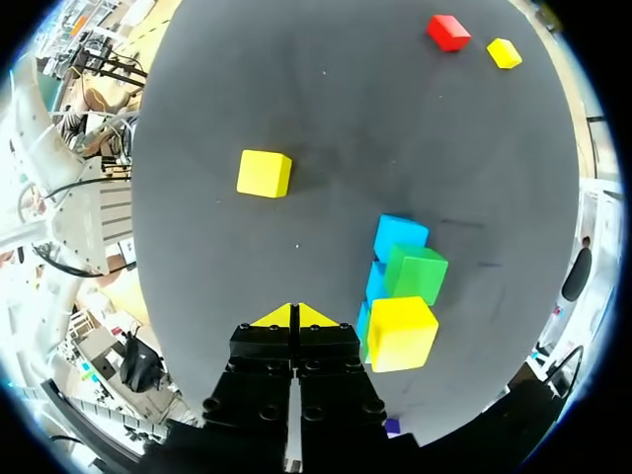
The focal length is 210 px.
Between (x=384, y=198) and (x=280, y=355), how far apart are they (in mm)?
132

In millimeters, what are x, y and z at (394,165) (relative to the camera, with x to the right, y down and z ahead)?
(72, -50, 146)

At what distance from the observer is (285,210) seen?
16.8 cm

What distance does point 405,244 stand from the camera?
125mm

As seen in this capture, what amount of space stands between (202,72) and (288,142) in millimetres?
133

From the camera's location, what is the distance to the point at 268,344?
6.9 centimetres

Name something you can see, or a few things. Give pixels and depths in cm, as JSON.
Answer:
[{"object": "green cube", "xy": [415, 274], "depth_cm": 10.2}, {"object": "blue cubes", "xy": [400, 238], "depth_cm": 12.6}, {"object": "yellow cube", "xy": [400, 333], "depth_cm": 7.9}]

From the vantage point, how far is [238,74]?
150 mm

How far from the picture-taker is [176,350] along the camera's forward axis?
9.56 inches

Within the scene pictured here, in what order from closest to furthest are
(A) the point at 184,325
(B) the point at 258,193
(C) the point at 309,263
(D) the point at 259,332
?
(D) the point at 259,332 → (B) the point at 258,193 → (C) the point at 309,263 → (A) the point at 184,325

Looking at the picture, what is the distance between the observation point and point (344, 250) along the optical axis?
6.57 inches

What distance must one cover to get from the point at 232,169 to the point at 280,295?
121 mm

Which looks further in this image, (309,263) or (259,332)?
(309,263)

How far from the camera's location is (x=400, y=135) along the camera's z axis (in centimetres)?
14.0

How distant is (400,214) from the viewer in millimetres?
153

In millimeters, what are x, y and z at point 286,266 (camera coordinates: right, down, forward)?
(-13, 31, 178)

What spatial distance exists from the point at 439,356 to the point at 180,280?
318mm

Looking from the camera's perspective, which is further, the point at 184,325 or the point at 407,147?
the point at 184,325
